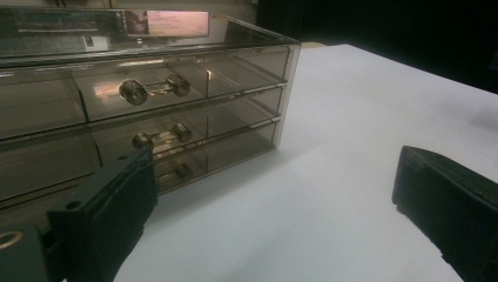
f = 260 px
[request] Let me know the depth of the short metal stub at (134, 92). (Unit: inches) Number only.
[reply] 5.0
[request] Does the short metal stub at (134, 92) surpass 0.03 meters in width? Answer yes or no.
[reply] No.
